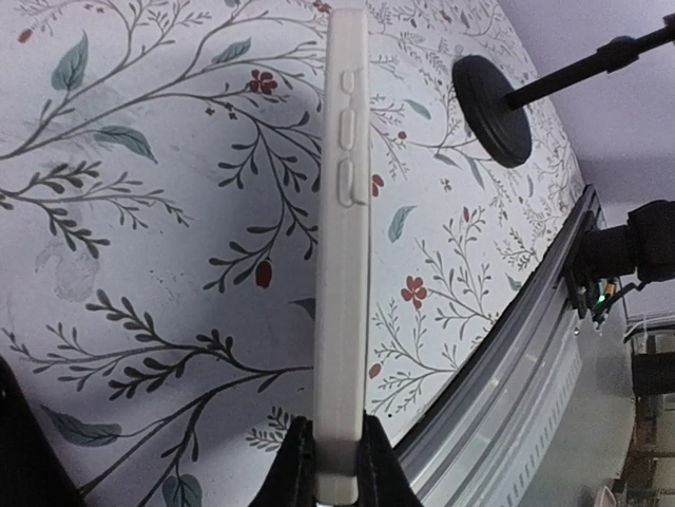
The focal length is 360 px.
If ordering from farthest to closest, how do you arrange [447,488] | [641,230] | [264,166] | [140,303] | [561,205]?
[561,205]
[641,230]
[447,488]
[264,166]
[140,303]

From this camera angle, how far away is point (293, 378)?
0.138m

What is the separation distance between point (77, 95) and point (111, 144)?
27 millimetres

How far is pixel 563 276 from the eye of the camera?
33.0 cm

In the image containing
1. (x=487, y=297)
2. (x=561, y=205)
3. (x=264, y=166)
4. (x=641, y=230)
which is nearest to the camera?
(x=264, y=166)

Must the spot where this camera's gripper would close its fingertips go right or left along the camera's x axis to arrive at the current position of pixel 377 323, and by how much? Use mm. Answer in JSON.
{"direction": "right", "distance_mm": 20}

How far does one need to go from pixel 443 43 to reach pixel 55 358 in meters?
0.346

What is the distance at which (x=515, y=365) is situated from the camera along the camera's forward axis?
23.7cm

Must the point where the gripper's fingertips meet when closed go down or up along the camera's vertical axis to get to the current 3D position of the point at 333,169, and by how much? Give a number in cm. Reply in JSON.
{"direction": "up", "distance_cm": 6.9}

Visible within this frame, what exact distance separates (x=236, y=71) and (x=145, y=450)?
6.36 inches

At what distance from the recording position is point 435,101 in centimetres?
24.2

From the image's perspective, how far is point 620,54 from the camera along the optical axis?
186mm

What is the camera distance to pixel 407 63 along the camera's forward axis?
0.234 metres

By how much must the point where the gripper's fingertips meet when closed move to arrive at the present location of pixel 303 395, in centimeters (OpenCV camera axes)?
(-1.3, 0.8, 4.5)

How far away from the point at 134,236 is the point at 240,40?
110mm

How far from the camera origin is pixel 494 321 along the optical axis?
0.230 m

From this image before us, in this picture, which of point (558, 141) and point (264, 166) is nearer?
point (264, 166)

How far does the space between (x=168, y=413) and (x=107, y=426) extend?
0.074 ft

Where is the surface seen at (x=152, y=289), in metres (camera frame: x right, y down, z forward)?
(-0.063, 0.014, 0.114)

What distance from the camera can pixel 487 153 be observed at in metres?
0.275

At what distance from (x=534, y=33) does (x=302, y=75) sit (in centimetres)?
53.6

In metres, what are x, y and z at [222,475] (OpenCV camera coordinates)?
(-0.042, 0.084, 0.111)

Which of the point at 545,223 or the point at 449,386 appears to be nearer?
the point at 449,386

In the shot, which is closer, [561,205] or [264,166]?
[264,166]

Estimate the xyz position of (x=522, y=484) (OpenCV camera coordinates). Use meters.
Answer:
(0.154, 0.193, 0.223)

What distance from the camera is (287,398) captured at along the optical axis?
134 millimetres

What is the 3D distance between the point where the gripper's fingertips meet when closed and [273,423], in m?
0.045
